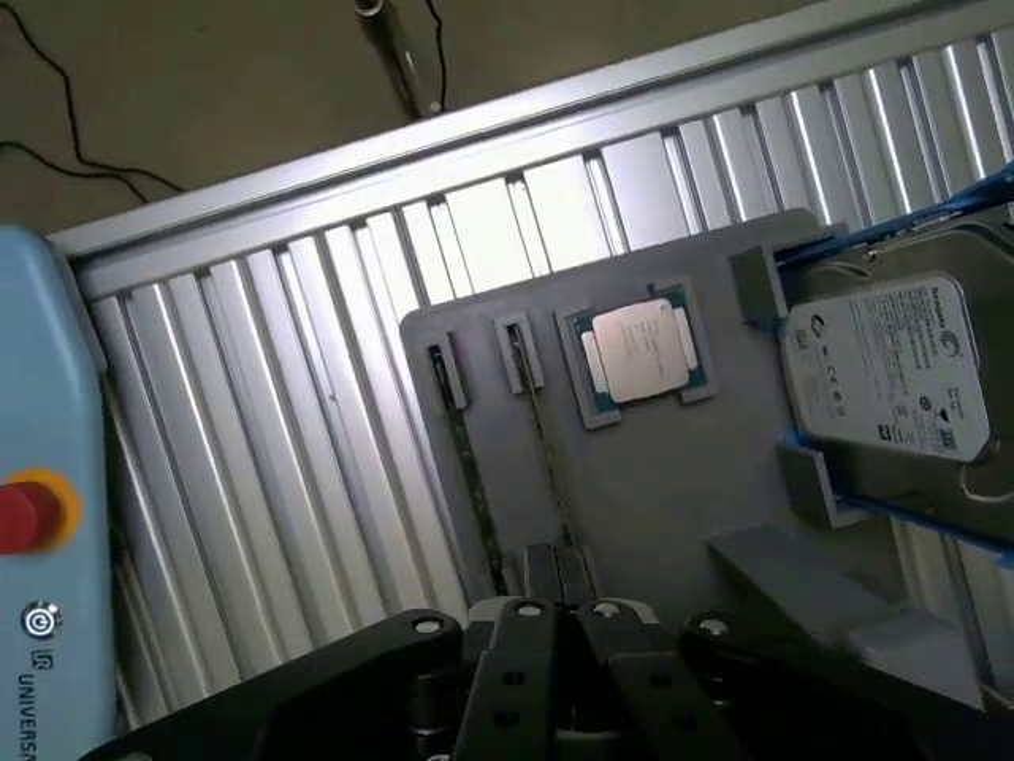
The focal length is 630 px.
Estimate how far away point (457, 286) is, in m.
0.310
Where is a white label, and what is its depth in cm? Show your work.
Pixel: (881, 365)
Opposite edges: (867, 290), (898, 449)
Apparent size = sqrt((898 - 867)^2 + (449 - 290)^2) = 162 px
True size ≈ 5.9 cm
Depth = focal length * true size / apparent size = 630 * 5.9 / 162 = 22.9 cm
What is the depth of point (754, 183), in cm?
30.6
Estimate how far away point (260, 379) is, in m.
0.311
